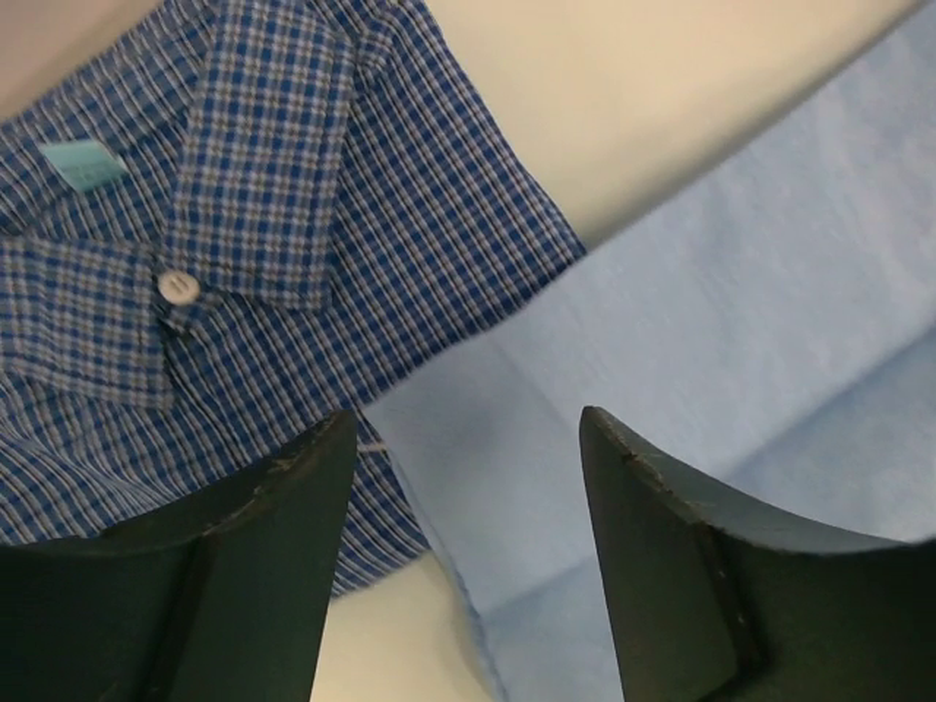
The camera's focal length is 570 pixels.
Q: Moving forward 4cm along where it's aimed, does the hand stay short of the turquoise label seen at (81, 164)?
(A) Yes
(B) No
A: A
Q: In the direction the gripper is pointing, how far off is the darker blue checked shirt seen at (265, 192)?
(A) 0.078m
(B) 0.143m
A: A
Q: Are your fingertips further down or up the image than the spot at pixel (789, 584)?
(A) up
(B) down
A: A
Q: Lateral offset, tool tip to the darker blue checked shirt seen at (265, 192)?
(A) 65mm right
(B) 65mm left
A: B
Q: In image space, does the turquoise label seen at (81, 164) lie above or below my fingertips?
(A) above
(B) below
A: A
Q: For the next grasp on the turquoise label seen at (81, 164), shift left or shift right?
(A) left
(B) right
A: A
